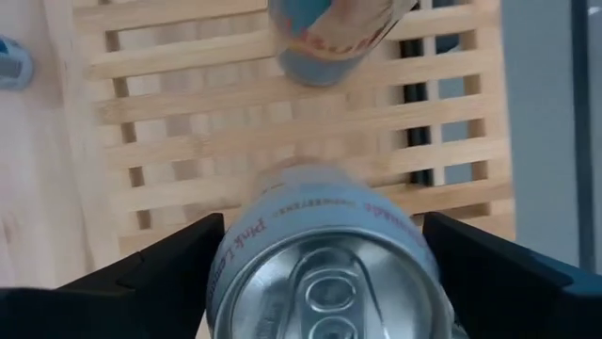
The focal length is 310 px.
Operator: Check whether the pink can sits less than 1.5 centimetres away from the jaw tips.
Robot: No.
